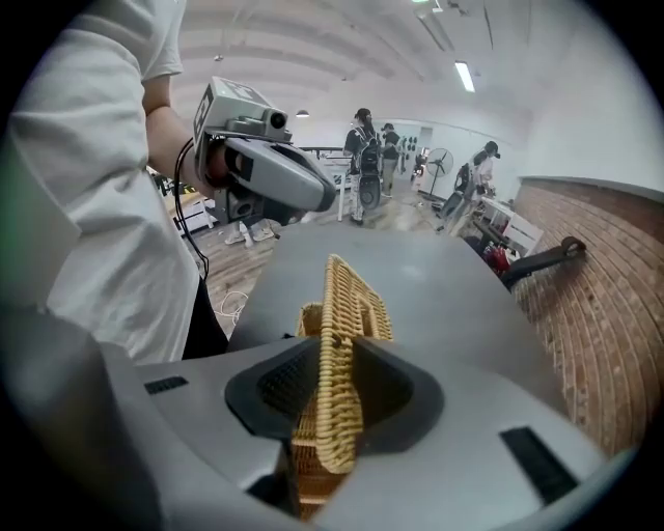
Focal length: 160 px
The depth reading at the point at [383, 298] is 0.36 meters.
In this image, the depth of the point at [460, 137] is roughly 2.75 meters.
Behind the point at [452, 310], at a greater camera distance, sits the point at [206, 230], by 1.76 meters.
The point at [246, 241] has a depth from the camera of 1.81 meters.
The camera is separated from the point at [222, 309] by 1.09 meters.
